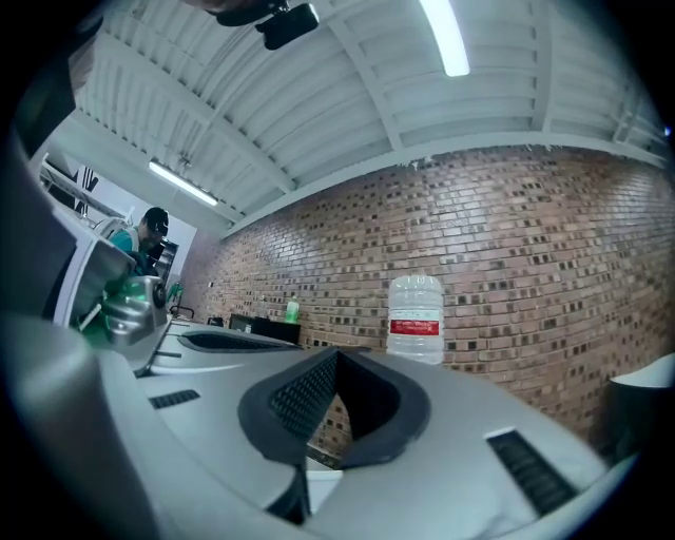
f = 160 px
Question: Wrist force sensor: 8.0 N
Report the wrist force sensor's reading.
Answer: The wrist force sensor reads 8.0 N.

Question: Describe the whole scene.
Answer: The wide, rounded view looks across a grey surface with black-rimmed openings towards a brick wall. A large clear bottle with a red and white label stands near the middle, and a smaller green bottle is further back. A person in a dark cap is on the left, and strip lights hang from a white ribbed ceiling.

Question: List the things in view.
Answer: Large clear bottle, green bottle, person in a cap, brick wall, strip lights, grey surface with dark openings

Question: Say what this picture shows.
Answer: A fisheye view from a gripper shows a grey surface with dark openings, a large clear bottle with a red and white label, and a brick wall under a white ceiling.

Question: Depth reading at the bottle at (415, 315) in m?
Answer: 0.55 m

